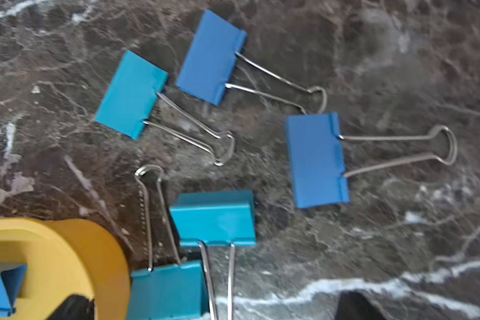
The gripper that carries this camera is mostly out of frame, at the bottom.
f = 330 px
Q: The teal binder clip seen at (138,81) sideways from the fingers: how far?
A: Left 5.0 cm.
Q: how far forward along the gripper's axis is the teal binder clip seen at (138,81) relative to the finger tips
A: About 15.7 cm.
